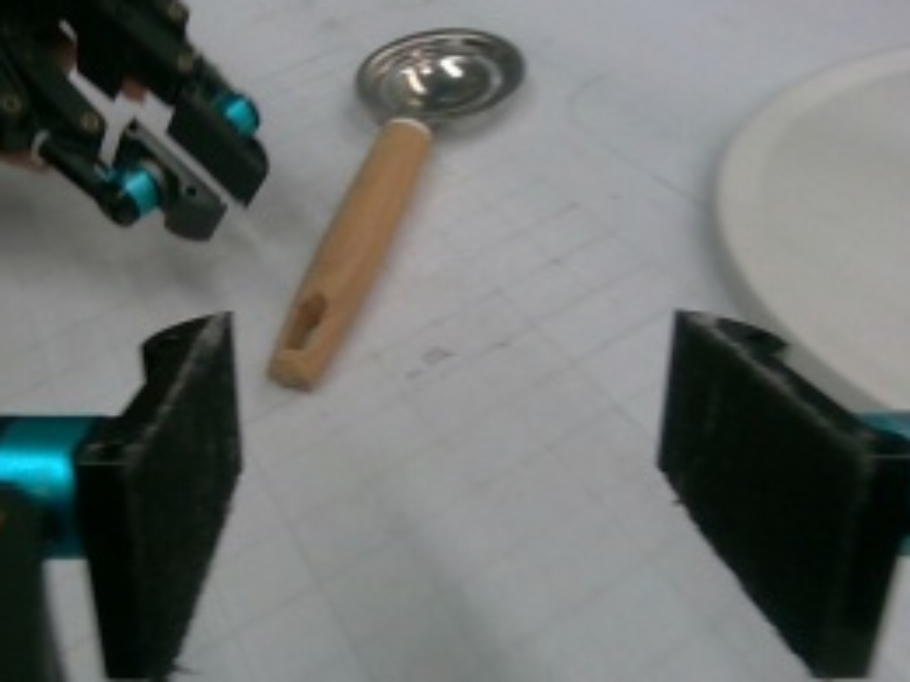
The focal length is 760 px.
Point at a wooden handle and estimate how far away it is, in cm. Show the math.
Location: (365, 222)
Endpoints: (323, 239), (380, 267)
Apparent size = √((380 − 323)² + (267 − 239)²) = 64 px
Real size ≈ 2.1 cm
Distance = focal length × real size ÷ apparent size = 760 × 2.1 ÷ 64 = 24.9 cm
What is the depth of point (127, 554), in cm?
7.0
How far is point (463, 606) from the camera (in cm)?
18.2
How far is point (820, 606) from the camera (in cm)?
7.4
